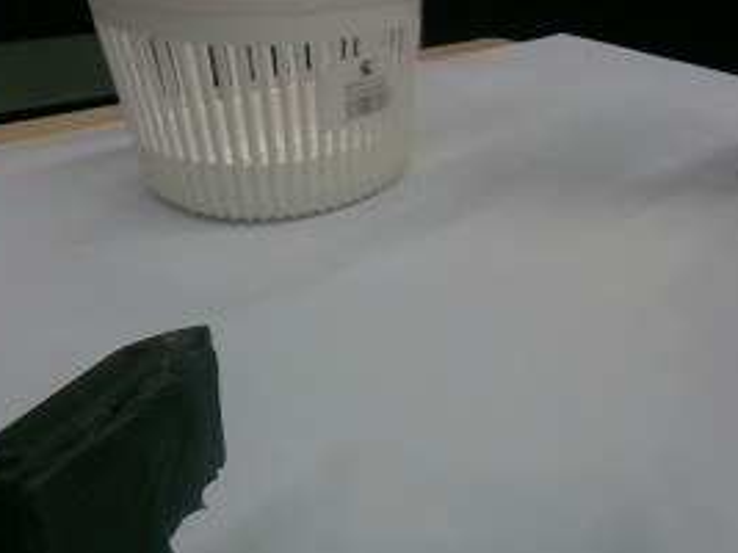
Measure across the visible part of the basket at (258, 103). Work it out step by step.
True span ≈ 13.7 cm
Opposite edges: (125, 109), (413, 109)
Apparent span = 413 - 125 = 288 px
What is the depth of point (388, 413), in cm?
20.0
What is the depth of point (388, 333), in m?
0.234
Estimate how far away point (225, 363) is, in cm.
21.4
